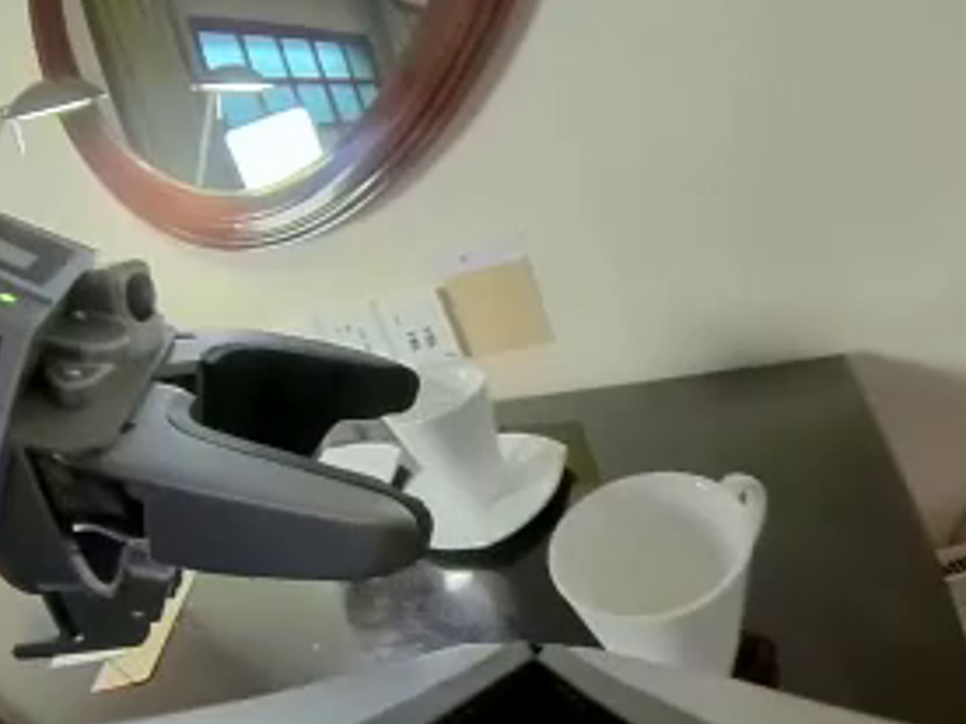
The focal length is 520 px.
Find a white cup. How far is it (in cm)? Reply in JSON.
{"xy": [446, 428], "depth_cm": 36.5}
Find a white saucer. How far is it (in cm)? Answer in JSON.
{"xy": [533, 459], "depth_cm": 44.0}
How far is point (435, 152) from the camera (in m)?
0.50
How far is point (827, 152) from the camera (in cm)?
39.3
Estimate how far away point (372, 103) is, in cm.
46.7
